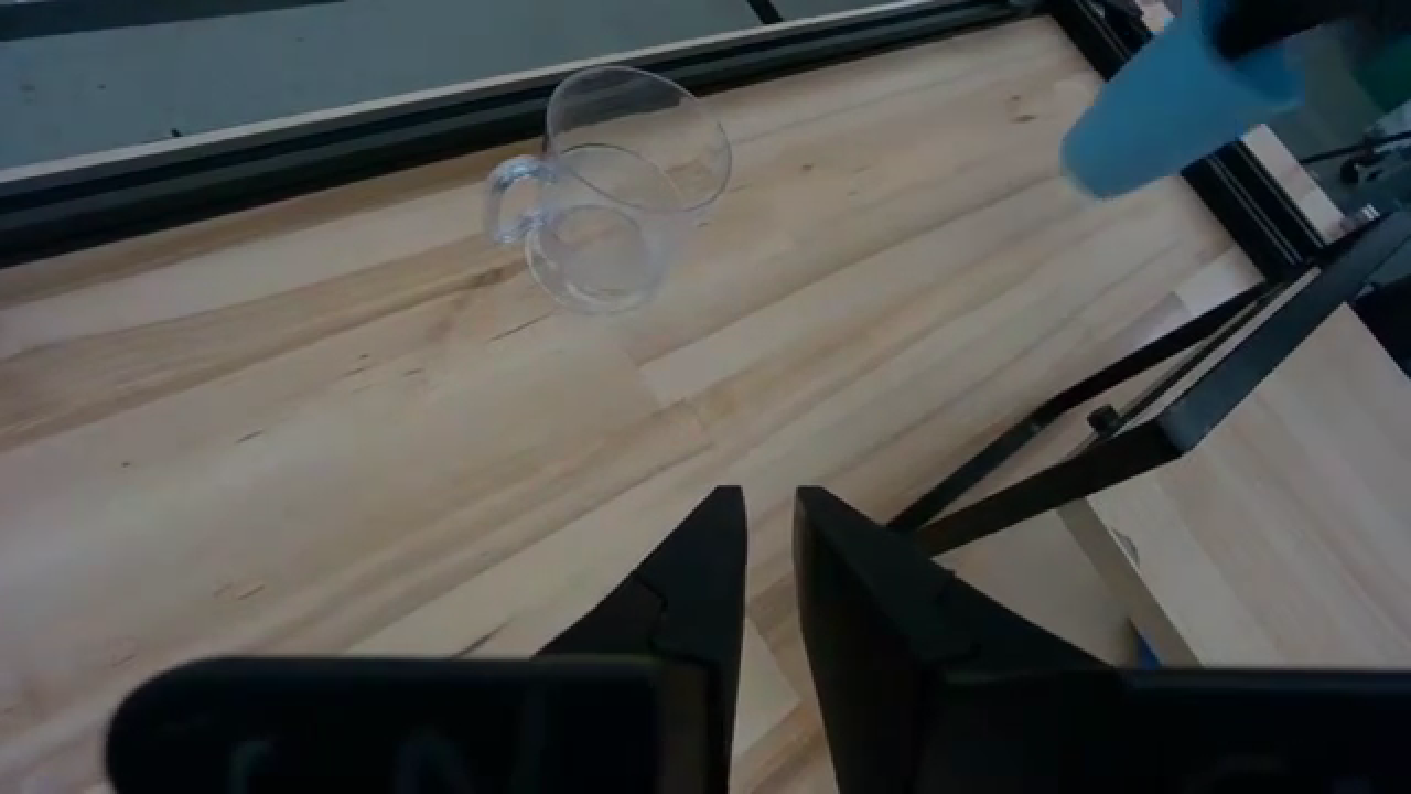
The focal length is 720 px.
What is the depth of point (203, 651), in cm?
23.0
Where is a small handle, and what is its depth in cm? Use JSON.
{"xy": [521, 168], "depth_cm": 25.5}
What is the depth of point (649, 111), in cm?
30.7
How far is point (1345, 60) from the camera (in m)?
3.068
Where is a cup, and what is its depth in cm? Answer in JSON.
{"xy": [640, 151], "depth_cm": 33.9}
